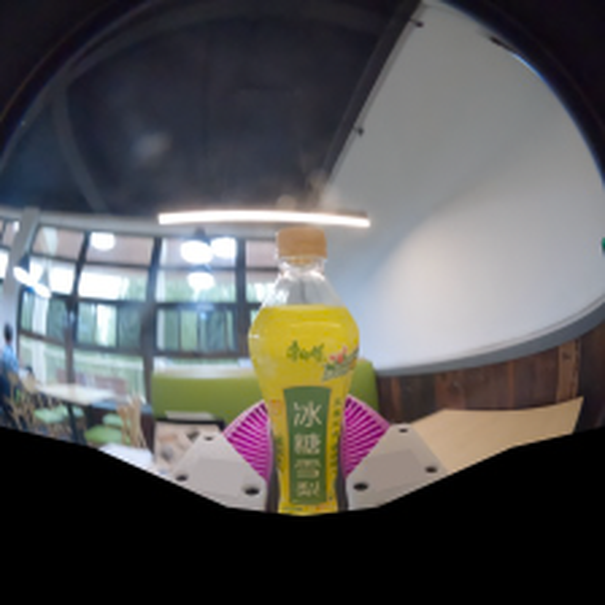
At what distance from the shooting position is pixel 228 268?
10.593ft

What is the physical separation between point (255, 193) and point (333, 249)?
49.26 inches

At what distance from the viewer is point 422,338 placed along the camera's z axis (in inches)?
47.13

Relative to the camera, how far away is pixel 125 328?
244.8cm

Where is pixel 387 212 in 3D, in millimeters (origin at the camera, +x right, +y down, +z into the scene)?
(585, -624, 1498)

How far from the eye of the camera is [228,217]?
120.4 centimetres

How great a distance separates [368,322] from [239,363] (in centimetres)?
187.4

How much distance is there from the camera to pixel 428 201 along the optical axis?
1.091 m

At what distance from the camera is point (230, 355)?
2.917 meters

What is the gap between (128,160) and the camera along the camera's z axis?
1.751m

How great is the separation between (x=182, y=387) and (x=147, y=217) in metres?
2.811

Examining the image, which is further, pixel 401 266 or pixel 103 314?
pixel 103 314

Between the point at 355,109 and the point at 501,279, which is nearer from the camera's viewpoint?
the point at 501,279

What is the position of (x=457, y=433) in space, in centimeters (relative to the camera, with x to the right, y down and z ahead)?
(48.4, 41.6, 52.8)

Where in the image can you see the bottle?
(303, 365)

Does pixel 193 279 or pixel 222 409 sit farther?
pixel 193 279

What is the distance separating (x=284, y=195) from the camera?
9.178ft

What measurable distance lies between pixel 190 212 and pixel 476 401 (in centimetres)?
164.9
